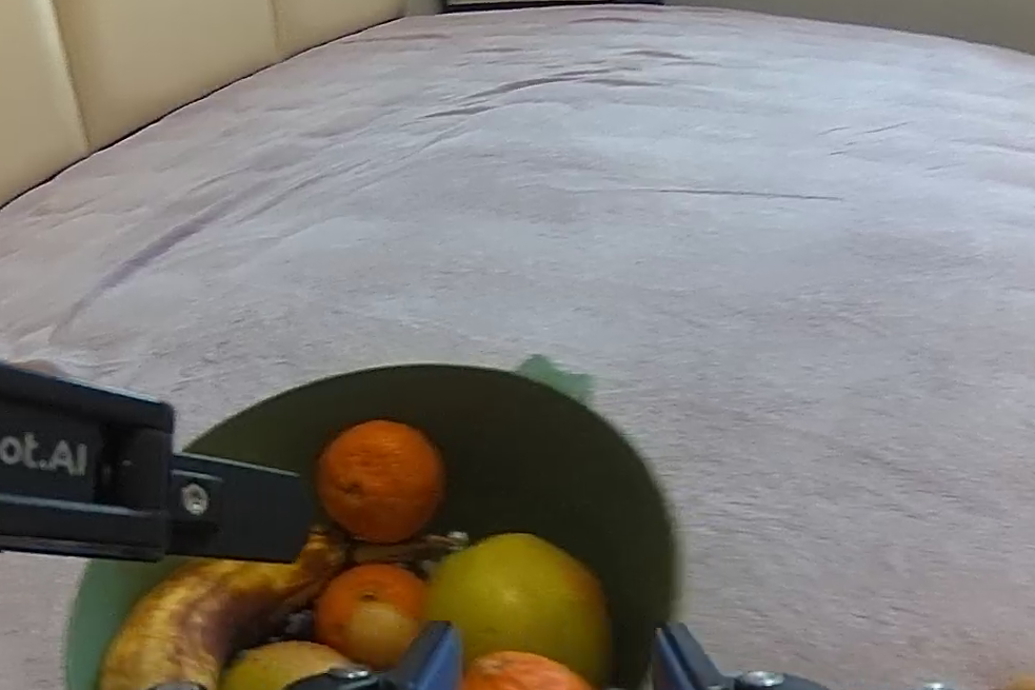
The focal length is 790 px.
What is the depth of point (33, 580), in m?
0.31
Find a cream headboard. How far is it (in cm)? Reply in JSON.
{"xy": [44, 8], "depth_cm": 78.0}
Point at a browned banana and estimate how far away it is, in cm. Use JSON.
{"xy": [202, 619], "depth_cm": 22.3}
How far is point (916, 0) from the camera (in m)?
1.66
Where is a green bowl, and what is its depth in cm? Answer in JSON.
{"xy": [634, 483], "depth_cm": 24.0}
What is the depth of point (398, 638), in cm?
23.5
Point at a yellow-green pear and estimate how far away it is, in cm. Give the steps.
Pixel: (518, 598)
Edges: (428, 586), (608, 618)
Size in the image = sqrt((608 - 428)**2 + (618 - 586)**2) = 183 px
Physical size ~ 5.7 cm
Depth = focal length * physical size / size in the image = 790 * 5.7 / 183 = 24.6 cm
